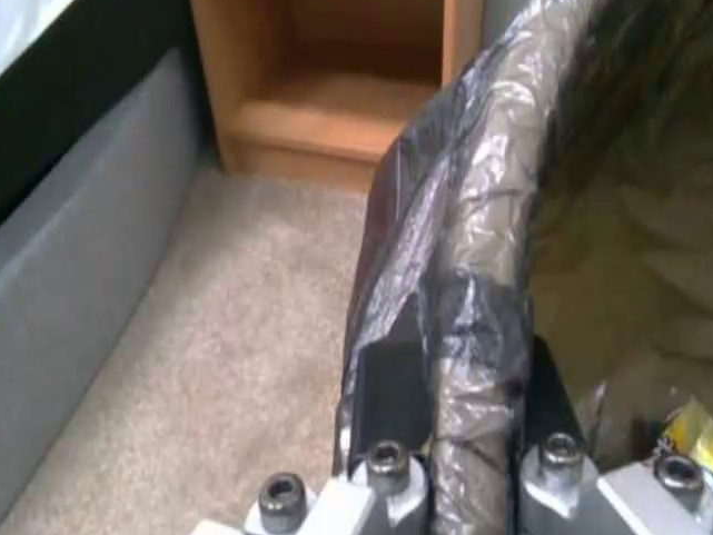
the spot at (x=12, y=374) depth from viewpoint: 578 mm.
real distance the spot at (x=12, y=374) to the spot at (x=211, y=215): 373 mm.
distance the spot at (x=309, y=378) to the spot at (x=141, y=127): 336 mm.
Euclidean distance the spot at (x=366, y=36) to the spot at (x=125, y=160): 556 mm.
depth at the spot at (x=141, y=127): 750 mm.
estimated depth of the spot at (x=313, y=208): 900 mm.
the spot at (x=125, y=160) depth estimate: 719 mm.
